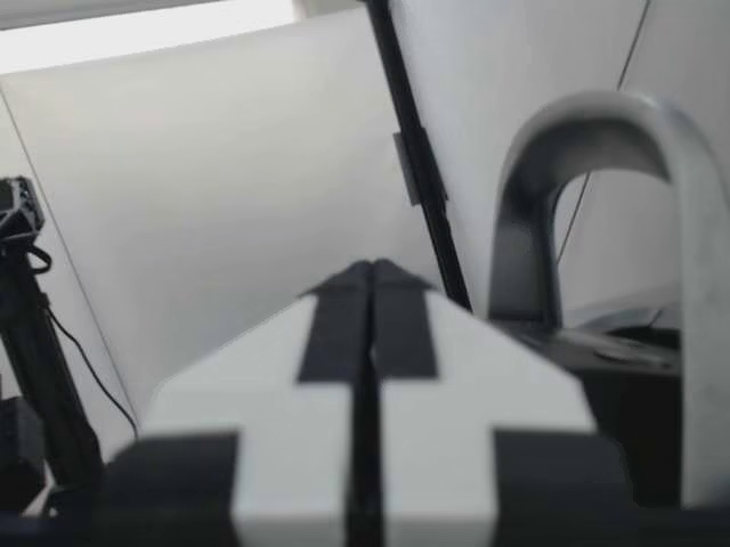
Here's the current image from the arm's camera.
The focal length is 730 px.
Q1. How much farther off is the spot at [201, 268] than the spot at [569, 457] (cm)? A rough figure will do. Leave out the unit.
A1. 81

Q2. How much distance separates the camera from the spot at [484, 38] (cm)? A rough figure will do. Leave out the unit.
A2. 66

Q3. Less than 49 centimetres from the camera: is that where the spot at [159, 101] is?
A3. no

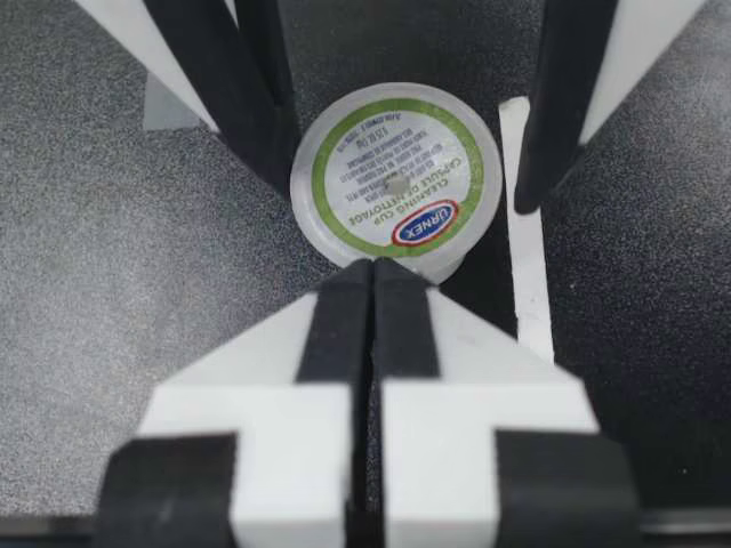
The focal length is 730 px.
Q4. How much farther off is the spot at [26, 247] than the spot at [222, 483] (cm)? A rough figure will do. Leave out the unit.
A4. 16

Q5. How much distance separates the camera from the spot at [466, 57] (cm)? A rough figure will do. Leave out the unit.
A5. 23

Q6. Less than 3.2 centimetres from the camera: is that where the spot at [254, 481] is?
A6. no

